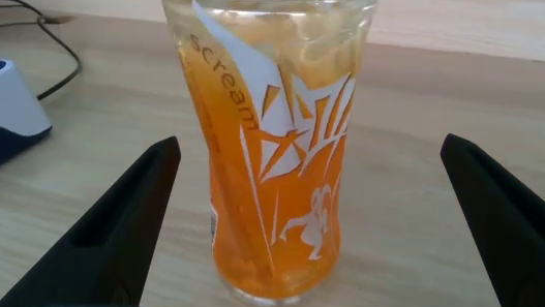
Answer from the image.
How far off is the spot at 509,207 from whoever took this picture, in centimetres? About 8.2cm from the camera.
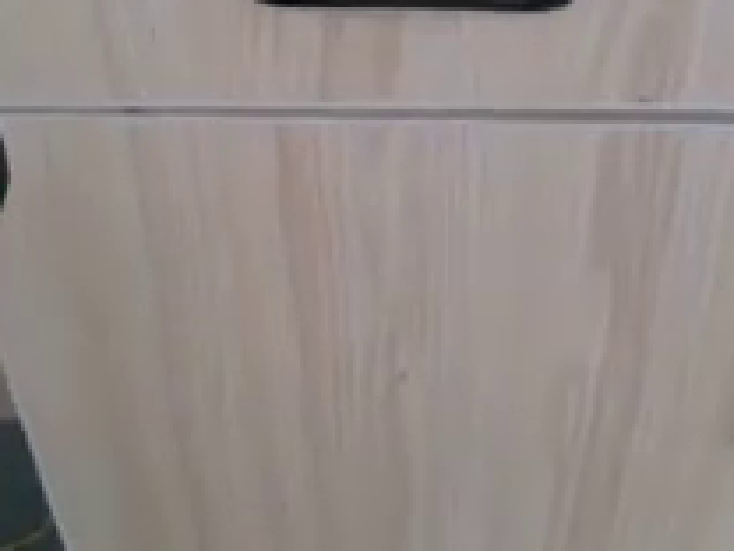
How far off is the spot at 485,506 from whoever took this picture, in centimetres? About 72.0cm from the camera.
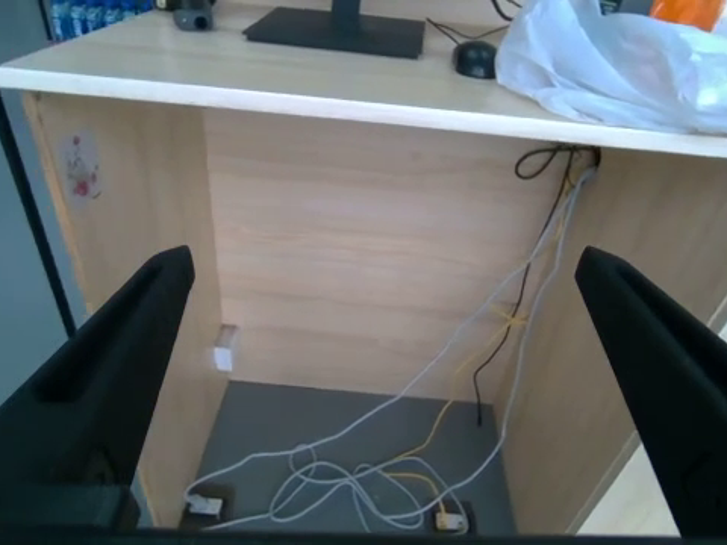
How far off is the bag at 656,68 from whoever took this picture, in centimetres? About 40.4cm from the camera.
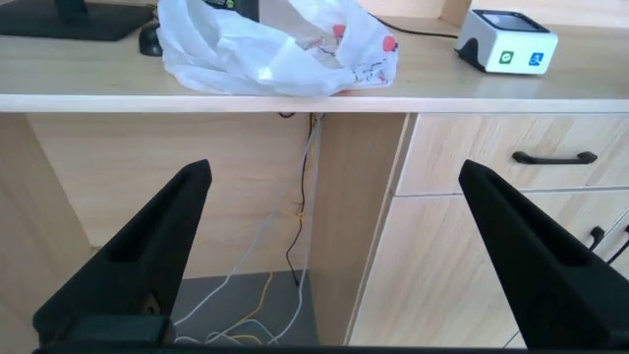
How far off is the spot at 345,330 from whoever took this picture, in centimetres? About 73.7cm from the camera.
